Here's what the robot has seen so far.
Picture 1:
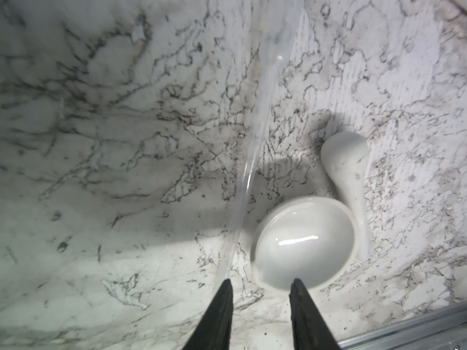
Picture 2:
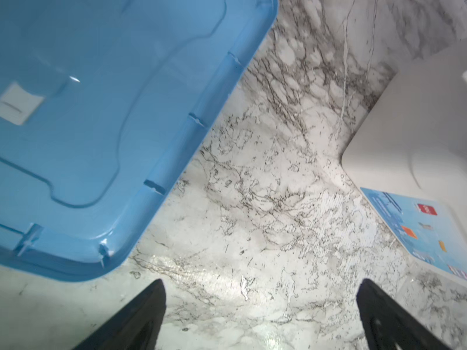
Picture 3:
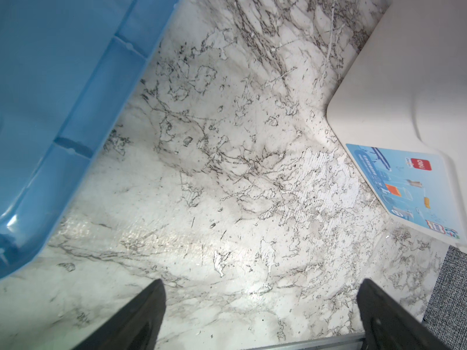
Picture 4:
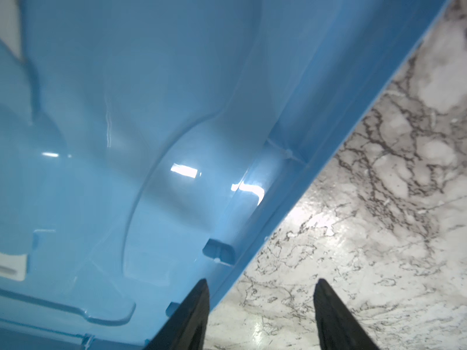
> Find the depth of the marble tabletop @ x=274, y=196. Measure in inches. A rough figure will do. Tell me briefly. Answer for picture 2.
Close to 10 inches.
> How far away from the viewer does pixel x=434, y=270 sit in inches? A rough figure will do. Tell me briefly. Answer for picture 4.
Roughly 5 inches.
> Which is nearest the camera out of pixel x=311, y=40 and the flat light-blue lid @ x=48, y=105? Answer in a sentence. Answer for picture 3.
The flat light-blue lid @ x=48, y=105 sits closer.
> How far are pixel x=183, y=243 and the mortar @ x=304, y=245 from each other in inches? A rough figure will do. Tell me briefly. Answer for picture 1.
Close to 3 inches.
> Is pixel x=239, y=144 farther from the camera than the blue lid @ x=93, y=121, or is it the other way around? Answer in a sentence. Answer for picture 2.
My answer is pixel x=239, y=144.
